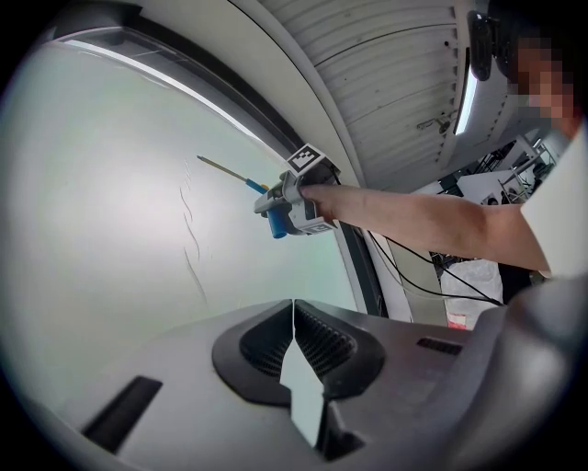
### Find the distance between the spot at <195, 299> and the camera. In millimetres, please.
157

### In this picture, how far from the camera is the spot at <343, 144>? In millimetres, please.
1276

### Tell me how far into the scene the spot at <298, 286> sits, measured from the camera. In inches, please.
14.0

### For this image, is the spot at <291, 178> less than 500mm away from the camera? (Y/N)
Y

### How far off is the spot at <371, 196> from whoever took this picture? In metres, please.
0.198

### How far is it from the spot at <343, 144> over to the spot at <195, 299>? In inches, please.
65.6

